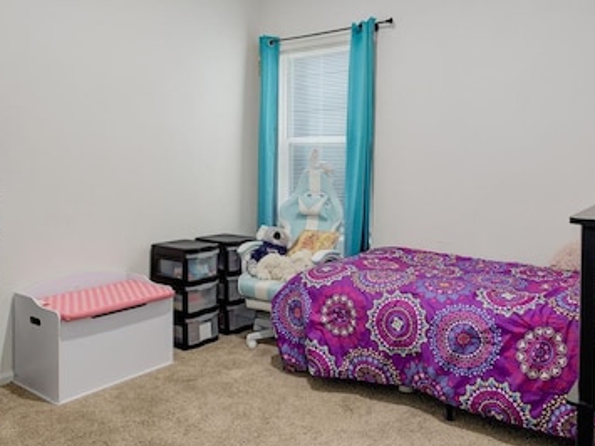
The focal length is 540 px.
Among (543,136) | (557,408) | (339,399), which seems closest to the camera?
(557,408)

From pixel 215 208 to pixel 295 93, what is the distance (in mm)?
1187

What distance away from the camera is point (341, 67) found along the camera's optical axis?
4243 millimetres

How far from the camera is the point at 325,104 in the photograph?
14.3 ft

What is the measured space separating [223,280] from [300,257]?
567 mm

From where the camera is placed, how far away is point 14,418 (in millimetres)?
2590

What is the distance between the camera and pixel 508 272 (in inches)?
123

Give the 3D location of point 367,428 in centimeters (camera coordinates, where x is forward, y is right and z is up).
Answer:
(256, 31, -92)

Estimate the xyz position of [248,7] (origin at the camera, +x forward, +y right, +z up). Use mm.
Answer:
(4435, -411, 1811)

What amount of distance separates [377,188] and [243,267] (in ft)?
3.82

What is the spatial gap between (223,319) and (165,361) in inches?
27.6

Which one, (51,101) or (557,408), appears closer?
(557,408)

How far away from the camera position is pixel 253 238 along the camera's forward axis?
162 inches

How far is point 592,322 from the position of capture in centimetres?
136

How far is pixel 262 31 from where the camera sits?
455cm

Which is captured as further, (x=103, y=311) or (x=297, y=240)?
(x=297, y=240)

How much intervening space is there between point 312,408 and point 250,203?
2.23 m

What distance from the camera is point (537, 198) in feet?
11.4

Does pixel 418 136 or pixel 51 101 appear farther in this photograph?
pixel 418 136

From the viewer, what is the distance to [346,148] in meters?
4.19

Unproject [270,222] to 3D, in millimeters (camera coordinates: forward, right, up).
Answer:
(4507, -227, 15)

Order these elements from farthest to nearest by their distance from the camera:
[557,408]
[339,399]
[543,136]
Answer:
1. [543,136]
2. [339,399]
3. [557,408]

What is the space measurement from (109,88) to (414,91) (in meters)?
2.10
